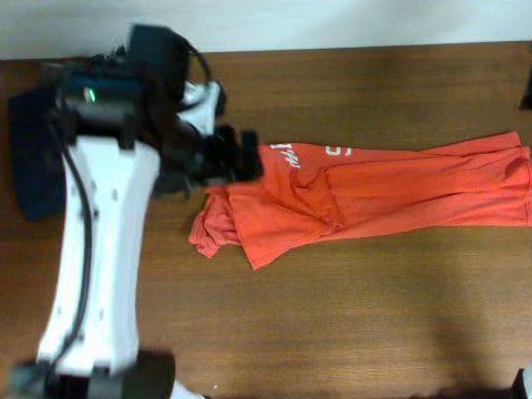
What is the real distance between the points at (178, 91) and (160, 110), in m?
0.080
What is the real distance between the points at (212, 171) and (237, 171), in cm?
3.0
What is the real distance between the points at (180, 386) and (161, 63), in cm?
36.6
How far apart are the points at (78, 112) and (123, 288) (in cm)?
15.0
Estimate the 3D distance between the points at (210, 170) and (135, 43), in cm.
15.7
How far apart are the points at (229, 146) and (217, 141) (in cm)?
1.8
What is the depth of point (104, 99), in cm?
41.4
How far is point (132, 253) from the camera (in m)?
0.434
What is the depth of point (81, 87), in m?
0.418
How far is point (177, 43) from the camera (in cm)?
51.2
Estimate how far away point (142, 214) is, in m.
0.448
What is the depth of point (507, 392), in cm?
72.2
